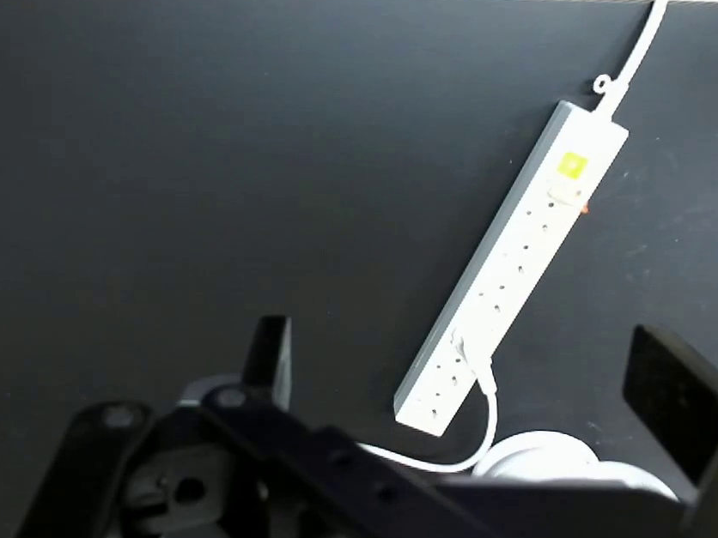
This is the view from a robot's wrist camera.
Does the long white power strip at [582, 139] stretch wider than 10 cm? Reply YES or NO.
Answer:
NO
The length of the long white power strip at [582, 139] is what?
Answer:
32.3 cm
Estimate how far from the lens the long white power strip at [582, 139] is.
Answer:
49.5 cm
